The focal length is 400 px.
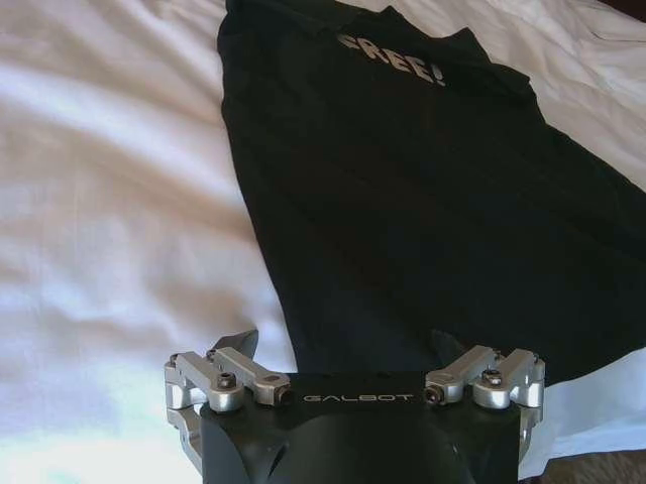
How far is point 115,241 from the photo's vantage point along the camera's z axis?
202 mm

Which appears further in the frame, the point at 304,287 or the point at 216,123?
the point at 216,123

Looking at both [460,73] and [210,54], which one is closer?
[210,54]

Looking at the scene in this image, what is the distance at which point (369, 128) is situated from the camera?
345mm

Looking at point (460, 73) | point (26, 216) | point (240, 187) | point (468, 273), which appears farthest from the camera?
point (460, 73)

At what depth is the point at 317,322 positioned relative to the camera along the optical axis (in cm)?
21.4

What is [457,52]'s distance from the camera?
1.879ft

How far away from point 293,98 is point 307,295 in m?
0.195

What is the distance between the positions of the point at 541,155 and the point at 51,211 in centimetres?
48.3

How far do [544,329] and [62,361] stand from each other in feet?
0.959

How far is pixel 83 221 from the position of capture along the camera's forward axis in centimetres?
20.2

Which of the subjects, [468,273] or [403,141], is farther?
[403,141]

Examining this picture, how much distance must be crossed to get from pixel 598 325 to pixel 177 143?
340 millimetres

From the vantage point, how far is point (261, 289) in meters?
0.221

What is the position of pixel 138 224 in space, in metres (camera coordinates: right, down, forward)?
(-0.100, -0.012, 0.212)

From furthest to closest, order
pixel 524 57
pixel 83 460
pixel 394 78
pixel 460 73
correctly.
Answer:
pixel 524 57, pixel 460 73, pixel 394 78, pixel 83 460

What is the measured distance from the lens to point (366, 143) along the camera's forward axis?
0.328 m

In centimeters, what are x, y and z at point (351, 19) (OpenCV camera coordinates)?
(3.5, -30.0, 52.2)

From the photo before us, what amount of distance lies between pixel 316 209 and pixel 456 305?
0.112 meters

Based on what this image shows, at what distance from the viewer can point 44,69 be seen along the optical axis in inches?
10.52

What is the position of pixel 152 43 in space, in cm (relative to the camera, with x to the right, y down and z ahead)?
(-15.3, -18.0, 34.9)

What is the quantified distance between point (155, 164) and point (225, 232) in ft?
0.214

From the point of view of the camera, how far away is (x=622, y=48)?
0.892 m
